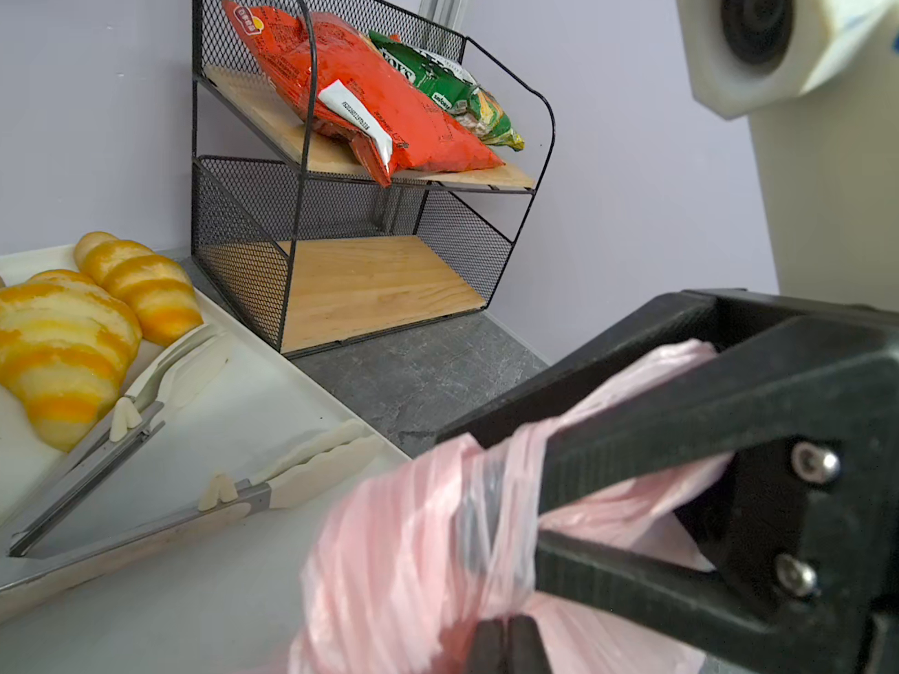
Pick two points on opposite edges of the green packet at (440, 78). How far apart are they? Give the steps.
Physical size ~ 17.4 cm
Opposite edges: (390, 37), (523, 146)
Size in pixels = sqrt((523 - 390)**2 + (146 - 37)**2) = 172 px
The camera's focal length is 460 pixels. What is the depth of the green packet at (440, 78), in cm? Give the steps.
Depth = focal length * physical size / size in pixels = 460 * 17.4 / 172 = 46.5 cm
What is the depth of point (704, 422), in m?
0.08
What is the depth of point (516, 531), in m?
0.09
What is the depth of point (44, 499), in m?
0.23
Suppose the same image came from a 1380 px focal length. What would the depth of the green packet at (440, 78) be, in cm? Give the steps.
Depth = focal length * physical size / size in pixels = 1380 * 17.4 / 172 = 139.6 cm
